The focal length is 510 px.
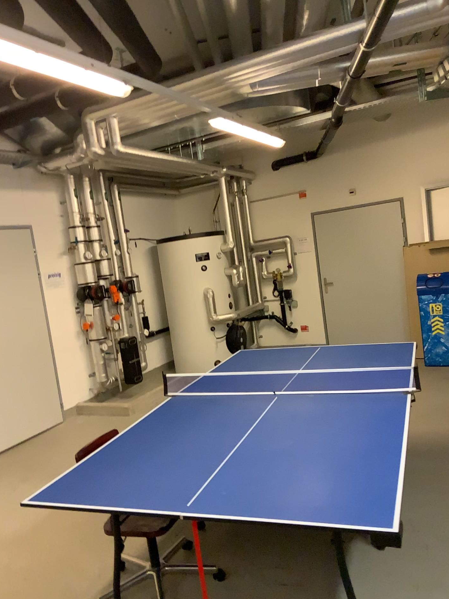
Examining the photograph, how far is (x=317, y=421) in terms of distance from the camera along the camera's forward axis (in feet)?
8.39

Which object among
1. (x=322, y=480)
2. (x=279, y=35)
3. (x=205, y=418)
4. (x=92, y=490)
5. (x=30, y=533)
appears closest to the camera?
(x=322, y=480)

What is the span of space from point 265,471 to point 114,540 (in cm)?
90

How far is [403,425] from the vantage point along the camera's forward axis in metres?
2.39

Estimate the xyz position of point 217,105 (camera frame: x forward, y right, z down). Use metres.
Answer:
(4.41, -0.06, -1.69)

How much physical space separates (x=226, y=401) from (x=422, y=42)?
3.10 meters

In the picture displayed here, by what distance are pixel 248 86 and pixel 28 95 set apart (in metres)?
1.70

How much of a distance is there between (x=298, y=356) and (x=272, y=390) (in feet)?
2.80

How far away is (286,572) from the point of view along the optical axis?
2616 millimetres

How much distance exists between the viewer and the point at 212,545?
9.50 ft

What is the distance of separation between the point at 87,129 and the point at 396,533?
13.6 feet

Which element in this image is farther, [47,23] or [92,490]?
[47,23]

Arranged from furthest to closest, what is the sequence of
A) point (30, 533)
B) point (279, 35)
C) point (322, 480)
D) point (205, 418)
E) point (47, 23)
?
1. point (279, 35)
2. point (47, 23)
3. point (30, 533)
4. point (205, 418)
5. point (322, 480)

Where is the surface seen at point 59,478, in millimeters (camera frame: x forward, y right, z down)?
(2330, -754, 817)

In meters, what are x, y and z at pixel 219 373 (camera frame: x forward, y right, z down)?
(3.57, -0.03, 0.52)

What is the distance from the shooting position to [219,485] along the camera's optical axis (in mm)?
2013

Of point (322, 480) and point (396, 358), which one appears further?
point (396, 358)

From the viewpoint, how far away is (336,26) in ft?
12.3

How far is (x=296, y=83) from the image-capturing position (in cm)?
430

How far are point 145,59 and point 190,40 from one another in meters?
0.45

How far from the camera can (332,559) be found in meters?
2.65

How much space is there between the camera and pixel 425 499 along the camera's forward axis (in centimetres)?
307
